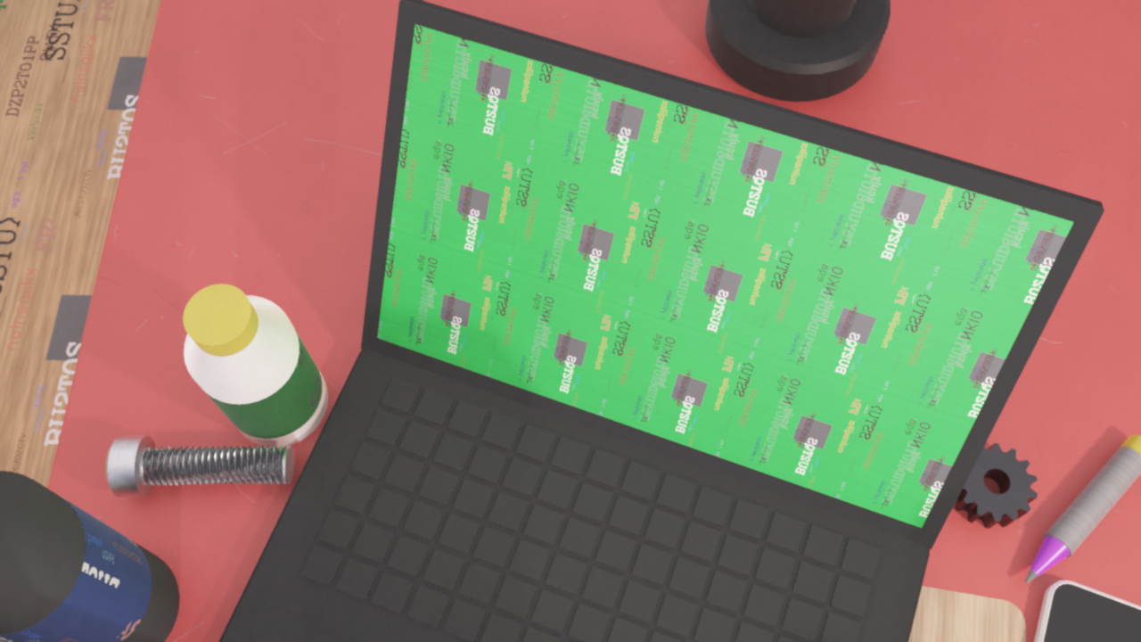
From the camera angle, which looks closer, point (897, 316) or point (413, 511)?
point (897, 316)

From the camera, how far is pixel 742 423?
0.544 metres

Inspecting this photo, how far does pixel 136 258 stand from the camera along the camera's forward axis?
632 millimetres

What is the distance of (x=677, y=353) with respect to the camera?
0.536 metres

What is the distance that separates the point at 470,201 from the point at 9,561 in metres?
0.247

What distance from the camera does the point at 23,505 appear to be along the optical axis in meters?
0.415

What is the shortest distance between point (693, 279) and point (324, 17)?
0.332 meters

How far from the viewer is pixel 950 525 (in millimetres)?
564

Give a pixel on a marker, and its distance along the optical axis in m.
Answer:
[1089, 507], 0.552 m

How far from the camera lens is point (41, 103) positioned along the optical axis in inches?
59.92

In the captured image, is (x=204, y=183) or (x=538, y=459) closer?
(x=538, y=459)

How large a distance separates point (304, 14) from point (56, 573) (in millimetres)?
403

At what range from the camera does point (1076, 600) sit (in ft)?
1.767

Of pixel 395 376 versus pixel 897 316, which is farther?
pixel 395 376

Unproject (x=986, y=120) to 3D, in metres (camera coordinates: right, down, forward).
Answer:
(0.250, -0.120, 0.664)

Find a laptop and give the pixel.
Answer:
(652, 362)

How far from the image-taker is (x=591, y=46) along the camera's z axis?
69.0 centimetres

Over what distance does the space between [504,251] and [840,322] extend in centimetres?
16.2

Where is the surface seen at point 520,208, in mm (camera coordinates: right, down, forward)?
(-24, -53, 523)
